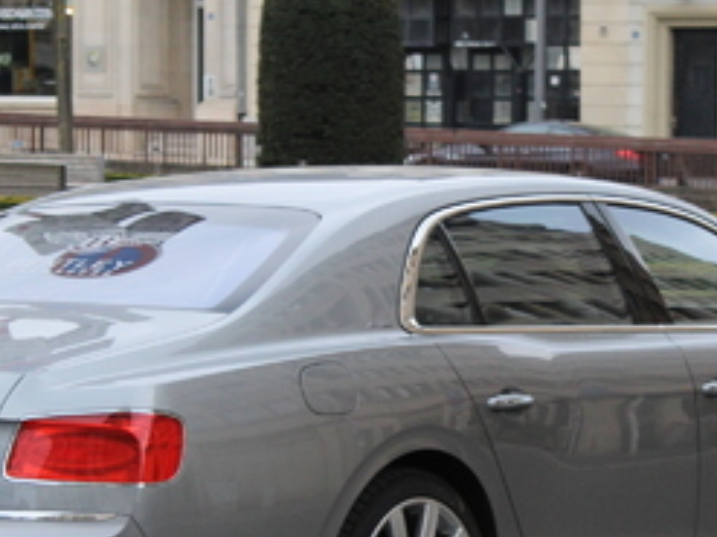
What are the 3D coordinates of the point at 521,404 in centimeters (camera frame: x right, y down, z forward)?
(45, 38, 806)

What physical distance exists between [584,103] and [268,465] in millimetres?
50241

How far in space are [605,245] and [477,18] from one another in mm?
49949

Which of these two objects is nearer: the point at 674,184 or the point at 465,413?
the point at 465,413

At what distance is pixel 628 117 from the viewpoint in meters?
56.6

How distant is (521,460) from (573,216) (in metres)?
0.99

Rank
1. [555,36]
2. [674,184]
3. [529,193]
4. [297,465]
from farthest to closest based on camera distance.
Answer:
[555,36]
[674,184]
[529,193]
[297,465]

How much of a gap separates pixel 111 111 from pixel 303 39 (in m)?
34.7

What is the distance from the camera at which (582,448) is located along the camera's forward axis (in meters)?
8.30

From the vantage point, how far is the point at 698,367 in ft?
28.8

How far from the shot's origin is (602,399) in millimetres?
8375

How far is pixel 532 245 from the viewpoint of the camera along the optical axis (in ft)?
28.0

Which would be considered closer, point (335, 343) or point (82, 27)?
point (335, 343)

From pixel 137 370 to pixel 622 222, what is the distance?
2.20m

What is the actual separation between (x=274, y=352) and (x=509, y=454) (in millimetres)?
882

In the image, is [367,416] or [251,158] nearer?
[367,416]

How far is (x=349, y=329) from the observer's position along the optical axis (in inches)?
305

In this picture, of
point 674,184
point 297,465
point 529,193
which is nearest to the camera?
point 297,465

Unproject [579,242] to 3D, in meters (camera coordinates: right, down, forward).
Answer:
(0.66, -0.08, 8.72)

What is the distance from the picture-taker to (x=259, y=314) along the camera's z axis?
24.9 feet

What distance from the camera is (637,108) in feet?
185

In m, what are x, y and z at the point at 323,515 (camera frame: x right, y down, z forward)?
(-0.09, 0.63, 7.42)

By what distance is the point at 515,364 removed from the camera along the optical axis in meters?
8.11
